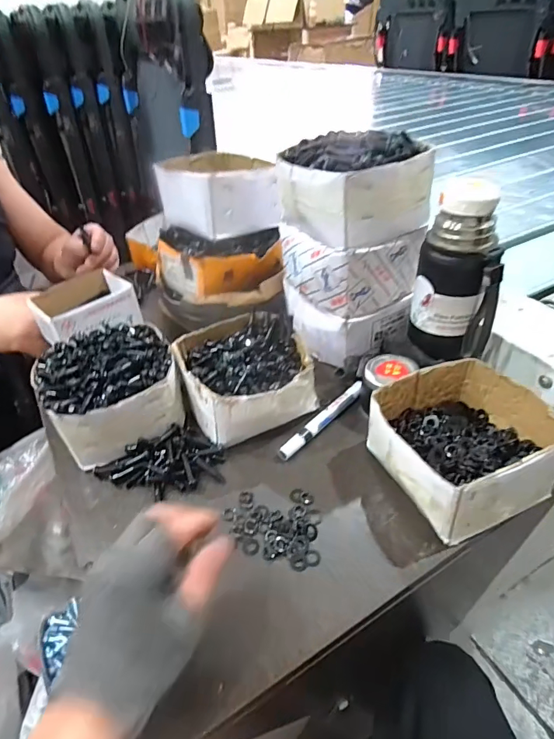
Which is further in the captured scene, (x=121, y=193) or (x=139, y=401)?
(x=121, y=193)

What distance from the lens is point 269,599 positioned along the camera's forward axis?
0.35 meters

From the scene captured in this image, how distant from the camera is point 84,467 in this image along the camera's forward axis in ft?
1.55

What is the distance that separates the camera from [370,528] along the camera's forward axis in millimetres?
396

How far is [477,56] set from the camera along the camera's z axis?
202.6 cm

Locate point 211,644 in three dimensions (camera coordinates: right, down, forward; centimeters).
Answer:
(-5.1, 21.5, 33.0)

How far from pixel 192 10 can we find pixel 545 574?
4.548 feet

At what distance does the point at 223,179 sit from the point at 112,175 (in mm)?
1322

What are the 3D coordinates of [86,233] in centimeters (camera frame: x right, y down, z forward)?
(-30.9, -21.8, 70.9)

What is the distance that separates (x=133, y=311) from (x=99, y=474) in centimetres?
23.2

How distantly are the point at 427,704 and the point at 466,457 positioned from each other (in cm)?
26.1

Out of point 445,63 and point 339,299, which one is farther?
point 445,63

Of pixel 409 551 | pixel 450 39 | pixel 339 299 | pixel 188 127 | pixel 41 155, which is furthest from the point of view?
pixel 450 39

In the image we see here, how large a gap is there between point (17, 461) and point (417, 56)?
2.66m

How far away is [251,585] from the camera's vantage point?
0.36 meters

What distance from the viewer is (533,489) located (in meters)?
0.38

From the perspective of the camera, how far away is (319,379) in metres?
0.61

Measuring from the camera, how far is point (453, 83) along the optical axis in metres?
2.03

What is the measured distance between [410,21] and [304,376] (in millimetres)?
2589

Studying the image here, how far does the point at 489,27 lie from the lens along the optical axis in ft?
6.43

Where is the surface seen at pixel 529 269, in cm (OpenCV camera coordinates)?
(37.3, -14.7, 65.0)

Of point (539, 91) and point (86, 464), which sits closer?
point (86, 464)

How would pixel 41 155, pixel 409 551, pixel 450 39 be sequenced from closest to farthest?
pixel 409 551
pixel 41 155
pixel 450 39
